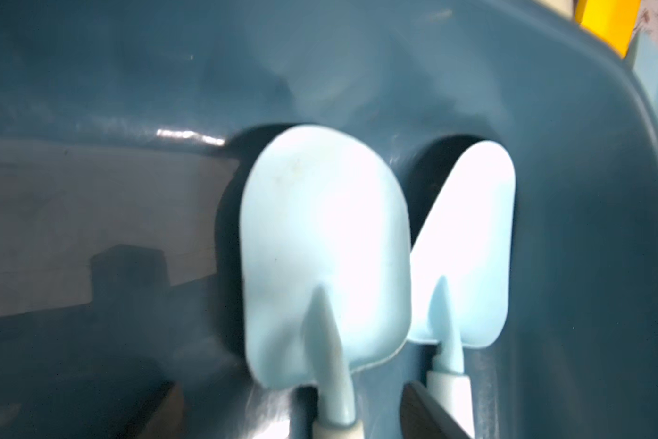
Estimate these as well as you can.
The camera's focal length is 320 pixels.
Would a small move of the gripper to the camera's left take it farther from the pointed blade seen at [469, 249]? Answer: Yes.
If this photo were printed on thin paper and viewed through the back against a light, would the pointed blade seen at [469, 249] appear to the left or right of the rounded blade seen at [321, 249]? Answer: Left.
